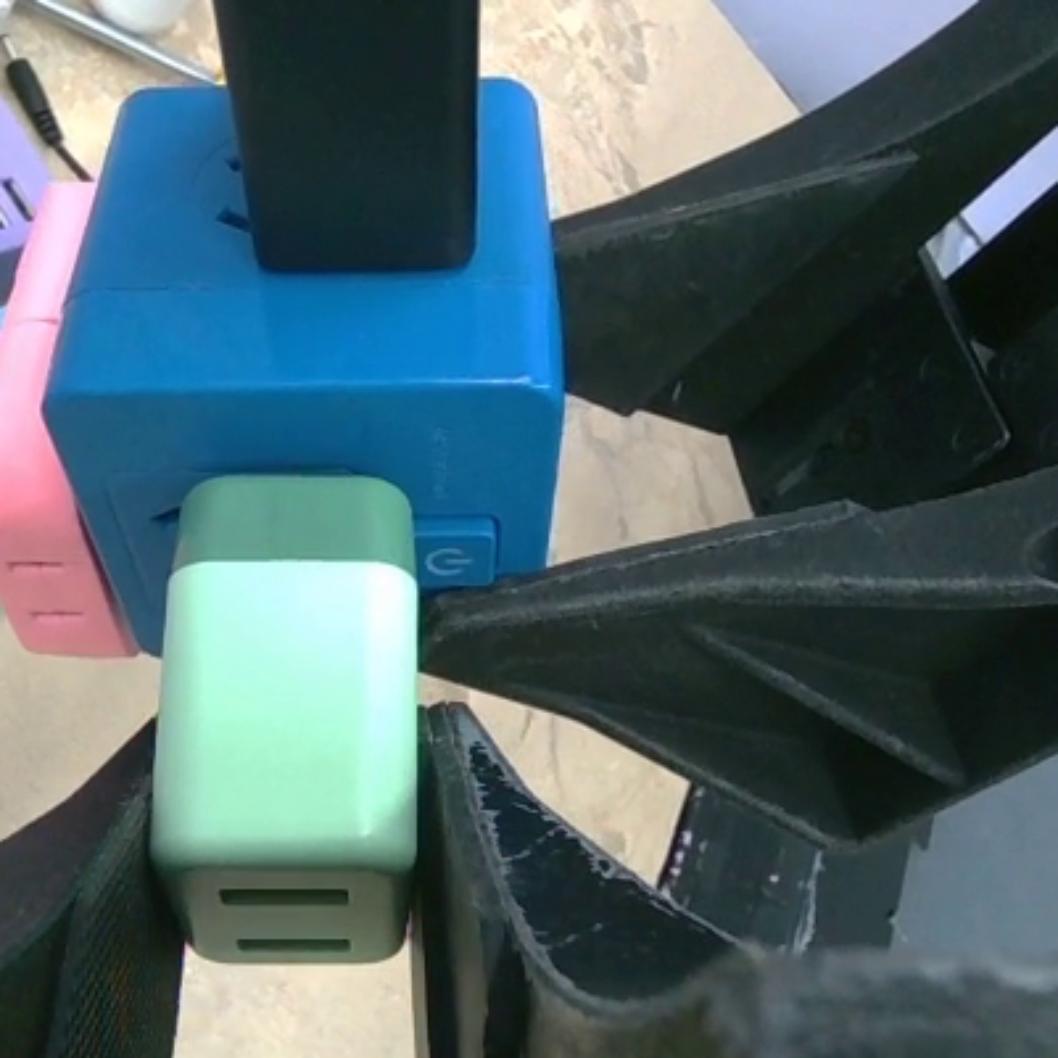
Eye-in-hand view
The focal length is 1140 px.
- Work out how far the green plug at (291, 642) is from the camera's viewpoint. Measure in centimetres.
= 11
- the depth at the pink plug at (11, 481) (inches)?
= 5
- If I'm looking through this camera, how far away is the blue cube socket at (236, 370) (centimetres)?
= 12
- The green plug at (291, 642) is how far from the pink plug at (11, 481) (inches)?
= 2
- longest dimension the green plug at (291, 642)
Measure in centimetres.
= 5
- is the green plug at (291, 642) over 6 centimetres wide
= no
